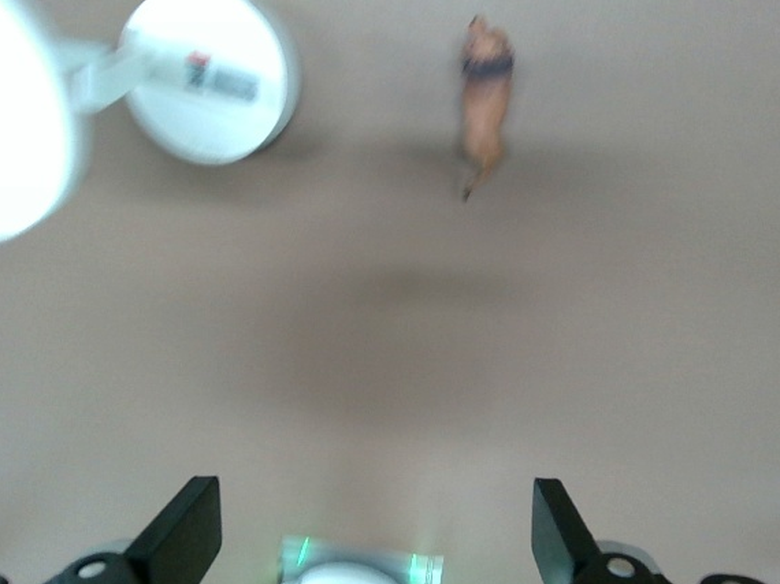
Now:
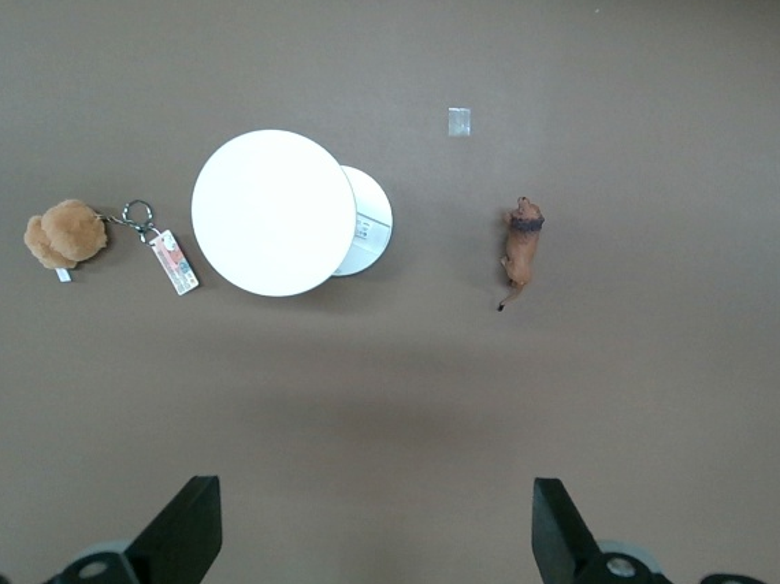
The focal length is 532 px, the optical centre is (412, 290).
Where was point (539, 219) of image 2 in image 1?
[505, 54]
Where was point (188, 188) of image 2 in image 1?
hidden
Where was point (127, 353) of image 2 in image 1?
[9, 261]
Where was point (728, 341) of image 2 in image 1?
out of view
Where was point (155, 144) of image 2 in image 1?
out of view
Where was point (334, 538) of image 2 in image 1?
[285, 458]
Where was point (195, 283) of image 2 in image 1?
hidden
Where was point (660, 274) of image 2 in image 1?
[720, 134]
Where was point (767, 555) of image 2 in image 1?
out of view
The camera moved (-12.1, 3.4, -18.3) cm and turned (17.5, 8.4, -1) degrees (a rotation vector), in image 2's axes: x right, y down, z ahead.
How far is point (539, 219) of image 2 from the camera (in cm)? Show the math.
Match in image 1: (505, 54)
Lens distortion: small
Corrected for the turn = (505, 54) rotated by (-17.5, -8.4, 1) degrees = (424, 233)
Disparity in x = 424 - 539 = -115 px
Pixels from centre = 424 - 412 = 12 px
Depth = (focal length * move right - pixels from centre * move ahead) / disparity = (532 * (-12.1) - 12 * (-18.3)) / (-115) = (-6437.2 - (-219.6)) / (-115) = -6217.6 / (-115) = 54.1 cm
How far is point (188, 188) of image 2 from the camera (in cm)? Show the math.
Match in image 1: hidden, so can't triangulate
Depth: about 58.1 cm
